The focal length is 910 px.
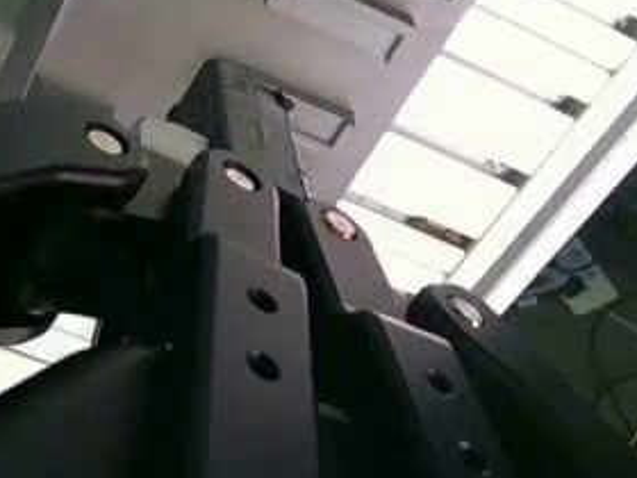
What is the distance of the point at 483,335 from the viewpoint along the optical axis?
12.4cm

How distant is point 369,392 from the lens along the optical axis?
3.97 inches

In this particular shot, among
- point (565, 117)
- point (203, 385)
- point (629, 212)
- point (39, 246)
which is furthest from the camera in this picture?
point (629, 212)

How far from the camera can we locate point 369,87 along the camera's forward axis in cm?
37.0

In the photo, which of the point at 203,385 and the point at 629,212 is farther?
the point at 629,212

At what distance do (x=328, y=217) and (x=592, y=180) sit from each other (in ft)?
1.01

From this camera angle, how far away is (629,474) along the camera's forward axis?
0.367 feet

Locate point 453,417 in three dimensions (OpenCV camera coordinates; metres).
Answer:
(0.013, 0.018, 0.096)

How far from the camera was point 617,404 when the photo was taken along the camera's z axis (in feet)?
5.61

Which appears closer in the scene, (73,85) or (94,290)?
(94,290)

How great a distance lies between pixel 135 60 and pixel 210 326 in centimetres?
28.3

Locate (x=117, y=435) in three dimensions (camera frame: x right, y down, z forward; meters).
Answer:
(-0.018, 0.018, 0.080)

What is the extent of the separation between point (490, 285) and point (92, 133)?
357 mm

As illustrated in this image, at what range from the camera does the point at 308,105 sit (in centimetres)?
36.4

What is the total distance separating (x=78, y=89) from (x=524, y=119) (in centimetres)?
18.9

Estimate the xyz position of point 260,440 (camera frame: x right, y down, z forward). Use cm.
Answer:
(-0.5, 1.7, 7.8)

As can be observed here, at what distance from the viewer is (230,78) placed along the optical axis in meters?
0.16

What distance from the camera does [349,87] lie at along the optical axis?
1.212ft

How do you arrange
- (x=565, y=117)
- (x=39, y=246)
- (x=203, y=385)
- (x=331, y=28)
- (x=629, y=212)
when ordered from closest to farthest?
(x=203, y=385), (x=39, y=246), (x=331, y=28), (x=565, y=117), (x=629, y=212)

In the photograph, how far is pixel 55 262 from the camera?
109 millimetres

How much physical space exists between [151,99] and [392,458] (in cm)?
29.2

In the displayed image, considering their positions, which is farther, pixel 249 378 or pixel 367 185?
pixel 367 185
